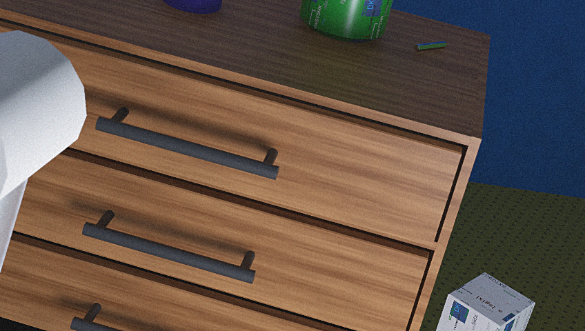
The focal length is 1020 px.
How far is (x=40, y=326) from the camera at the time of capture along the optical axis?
0.91 m

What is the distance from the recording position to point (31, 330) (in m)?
1.05

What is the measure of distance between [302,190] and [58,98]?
0.41m

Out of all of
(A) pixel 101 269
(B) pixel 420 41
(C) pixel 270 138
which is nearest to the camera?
(C) pixel 270 138

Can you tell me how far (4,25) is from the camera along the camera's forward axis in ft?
2.59

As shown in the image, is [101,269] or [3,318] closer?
[101,269]

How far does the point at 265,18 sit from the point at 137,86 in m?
0.16

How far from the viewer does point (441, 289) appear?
2.91 m

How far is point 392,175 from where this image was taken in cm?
77.3

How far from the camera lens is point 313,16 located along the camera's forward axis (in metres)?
0.88

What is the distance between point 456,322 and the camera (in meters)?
1.08

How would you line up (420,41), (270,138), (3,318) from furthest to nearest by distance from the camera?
(3,318), (420,41), (270,138)

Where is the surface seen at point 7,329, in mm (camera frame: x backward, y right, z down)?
(-1041, -291, 168)

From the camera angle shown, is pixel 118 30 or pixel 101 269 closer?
pixel 118 30

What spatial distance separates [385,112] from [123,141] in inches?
8.21

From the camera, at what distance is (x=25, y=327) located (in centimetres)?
105.0

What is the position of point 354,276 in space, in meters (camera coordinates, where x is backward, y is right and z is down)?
(-0.819, 0.050, 0.089)

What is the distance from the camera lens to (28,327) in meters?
1.05

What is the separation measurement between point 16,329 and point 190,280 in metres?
0.28

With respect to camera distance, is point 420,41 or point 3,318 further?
point 3,318

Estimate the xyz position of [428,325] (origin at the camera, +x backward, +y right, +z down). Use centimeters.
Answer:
(-274.4, 36.6, 43.1)

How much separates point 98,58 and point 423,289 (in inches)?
12.47

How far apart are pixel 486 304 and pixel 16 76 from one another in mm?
781
